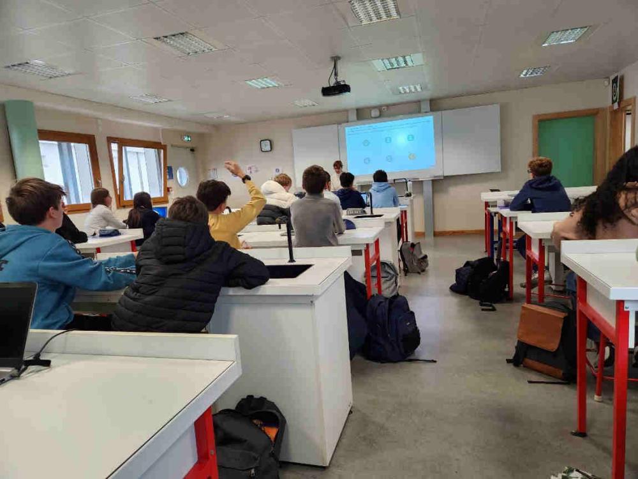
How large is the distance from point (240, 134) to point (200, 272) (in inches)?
327

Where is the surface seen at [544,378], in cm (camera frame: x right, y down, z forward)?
(126, 78, 232)

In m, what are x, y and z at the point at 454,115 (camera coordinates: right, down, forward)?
(2.51, -2.28, 7.66)

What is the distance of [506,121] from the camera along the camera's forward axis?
756 centimetres

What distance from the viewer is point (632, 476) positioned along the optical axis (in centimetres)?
153

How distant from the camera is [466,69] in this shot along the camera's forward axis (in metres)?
5.73

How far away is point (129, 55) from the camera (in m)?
4.27

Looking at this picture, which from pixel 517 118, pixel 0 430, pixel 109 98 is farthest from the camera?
pixel 517 118

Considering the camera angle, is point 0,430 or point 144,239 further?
point 144,239

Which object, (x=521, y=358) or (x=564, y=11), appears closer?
(x=521, y=358)

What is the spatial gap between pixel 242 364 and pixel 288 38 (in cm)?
347

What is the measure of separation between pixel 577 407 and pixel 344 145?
697cm

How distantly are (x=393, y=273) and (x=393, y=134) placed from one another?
4921 millimetres

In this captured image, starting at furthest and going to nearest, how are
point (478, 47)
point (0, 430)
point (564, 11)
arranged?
point (478, 47) → point (564, 11) → point (0, 430)

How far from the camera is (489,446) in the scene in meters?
1.77

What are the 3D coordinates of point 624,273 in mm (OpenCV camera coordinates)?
(974, 107, 1321)

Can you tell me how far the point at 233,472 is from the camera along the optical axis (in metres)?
1.30

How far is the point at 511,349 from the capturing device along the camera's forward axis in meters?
2.73

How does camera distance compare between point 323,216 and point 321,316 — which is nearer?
point 321,316

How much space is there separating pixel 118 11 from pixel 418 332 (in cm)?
328

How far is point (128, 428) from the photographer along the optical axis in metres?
0.74

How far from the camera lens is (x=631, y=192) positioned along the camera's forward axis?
183 cm

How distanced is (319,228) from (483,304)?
5.99ft
